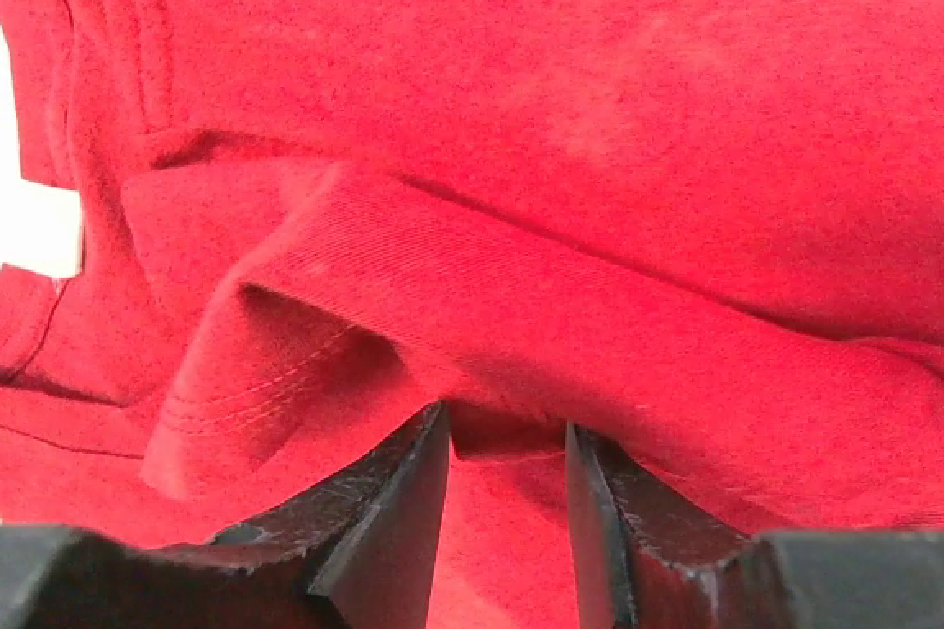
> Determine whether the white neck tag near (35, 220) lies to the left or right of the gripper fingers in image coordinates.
left
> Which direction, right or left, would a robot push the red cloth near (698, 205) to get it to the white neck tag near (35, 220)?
left
